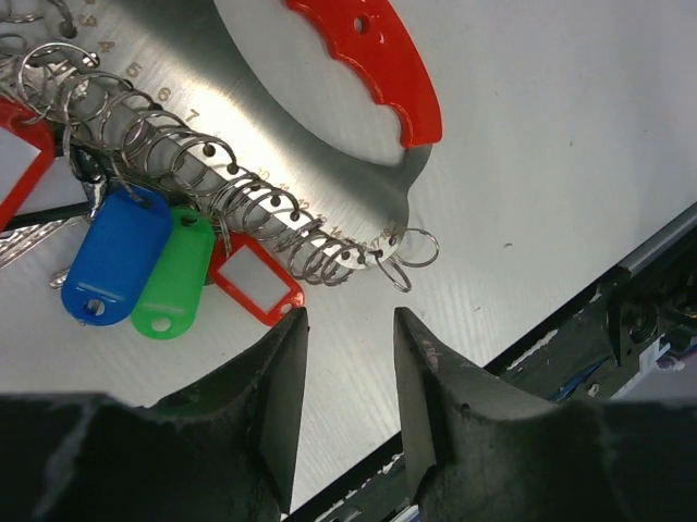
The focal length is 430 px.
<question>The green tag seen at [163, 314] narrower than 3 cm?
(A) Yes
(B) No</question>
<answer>A</answer>
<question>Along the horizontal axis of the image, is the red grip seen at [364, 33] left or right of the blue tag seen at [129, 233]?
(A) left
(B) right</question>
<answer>B</answer>
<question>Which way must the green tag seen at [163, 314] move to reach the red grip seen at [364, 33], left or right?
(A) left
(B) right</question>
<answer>B</answer>
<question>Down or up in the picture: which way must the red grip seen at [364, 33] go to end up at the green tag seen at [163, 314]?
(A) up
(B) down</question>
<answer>B</answer>
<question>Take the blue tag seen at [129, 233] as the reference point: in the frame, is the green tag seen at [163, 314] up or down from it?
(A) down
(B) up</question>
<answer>A</answer>
